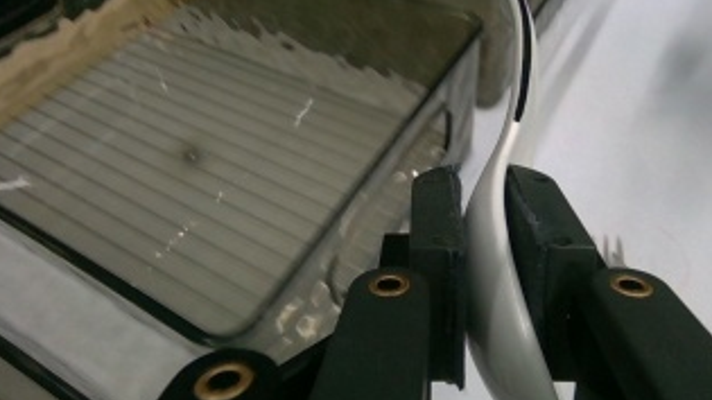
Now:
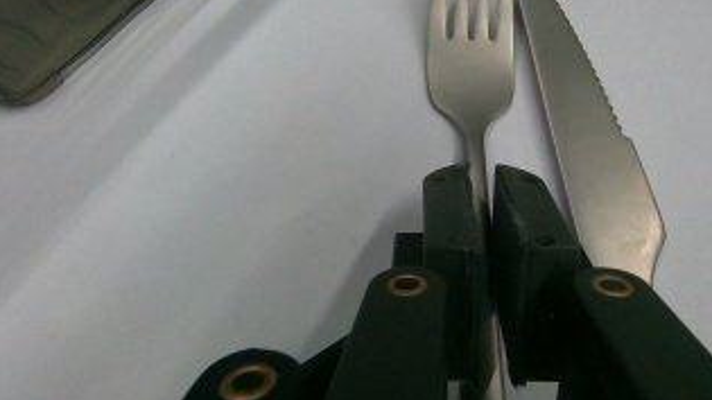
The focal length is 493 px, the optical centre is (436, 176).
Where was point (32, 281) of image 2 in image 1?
out of view
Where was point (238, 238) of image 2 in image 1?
out of view
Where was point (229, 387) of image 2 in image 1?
on the gripper
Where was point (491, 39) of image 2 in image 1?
hidden
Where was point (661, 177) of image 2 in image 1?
out of view
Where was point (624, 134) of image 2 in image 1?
out of view
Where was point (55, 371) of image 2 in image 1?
out of view
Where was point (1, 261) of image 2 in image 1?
out of view
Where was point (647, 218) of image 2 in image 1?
out of view
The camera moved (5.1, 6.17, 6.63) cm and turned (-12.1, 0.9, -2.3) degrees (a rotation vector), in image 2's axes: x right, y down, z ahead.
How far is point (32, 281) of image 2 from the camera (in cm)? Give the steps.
Match in image 1: out of view, so can't triangulate
Depth: about 10.7 cm
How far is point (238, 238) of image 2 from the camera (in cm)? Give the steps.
Match in image 1: out of view, so can't triangulate
Depth: about 11.3 cm
